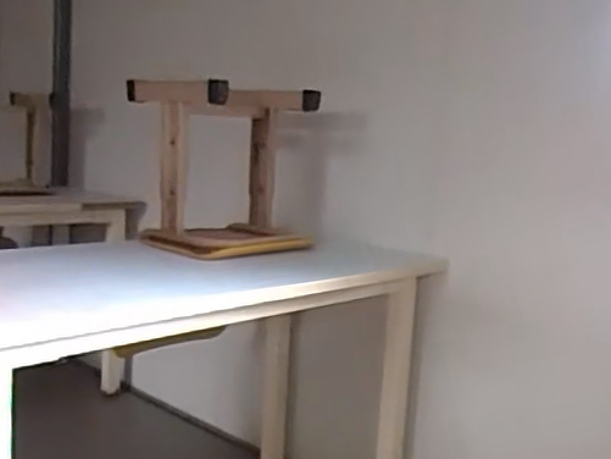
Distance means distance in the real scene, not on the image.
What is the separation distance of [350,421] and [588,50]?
1.17m

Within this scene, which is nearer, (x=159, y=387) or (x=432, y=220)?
(x=432, y=220)

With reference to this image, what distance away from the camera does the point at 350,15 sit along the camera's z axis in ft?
6.13

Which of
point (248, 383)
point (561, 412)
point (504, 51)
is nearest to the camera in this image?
point (504, 51)

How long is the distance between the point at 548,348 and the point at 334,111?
0.91m

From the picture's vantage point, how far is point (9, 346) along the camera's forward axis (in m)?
1.08

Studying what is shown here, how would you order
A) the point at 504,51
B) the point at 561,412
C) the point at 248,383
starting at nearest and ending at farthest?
the point at 504,51 < the point at 561,412 < the point at 248,383

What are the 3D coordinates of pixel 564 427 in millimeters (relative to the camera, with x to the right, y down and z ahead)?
(714, 548, 2002)

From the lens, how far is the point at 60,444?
2315 millimetres

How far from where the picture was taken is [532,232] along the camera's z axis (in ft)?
6.71

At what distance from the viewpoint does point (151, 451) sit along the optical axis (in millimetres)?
2356

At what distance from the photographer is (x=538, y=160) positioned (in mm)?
1947

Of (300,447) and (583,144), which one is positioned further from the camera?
(300,447)

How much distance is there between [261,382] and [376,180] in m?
0.70

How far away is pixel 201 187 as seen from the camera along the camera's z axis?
2.00 meters

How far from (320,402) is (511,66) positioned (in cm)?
106.5

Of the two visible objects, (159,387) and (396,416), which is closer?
(396,416)

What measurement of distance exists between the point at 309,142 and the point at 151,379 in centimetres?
92.8

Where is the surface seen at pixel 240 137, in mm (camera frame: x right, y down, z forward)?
(-168, -240, 1931)

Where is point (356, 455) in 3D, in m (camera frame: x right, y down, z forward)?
(0.144, 0.637, 2.068)

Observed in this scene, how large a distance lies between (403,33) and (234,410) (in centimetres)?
124.3

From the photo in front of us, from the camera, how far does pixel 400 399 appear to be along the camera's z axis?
209.5 centimetres

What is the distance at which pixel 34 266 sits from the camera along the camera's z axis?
158.3 cm
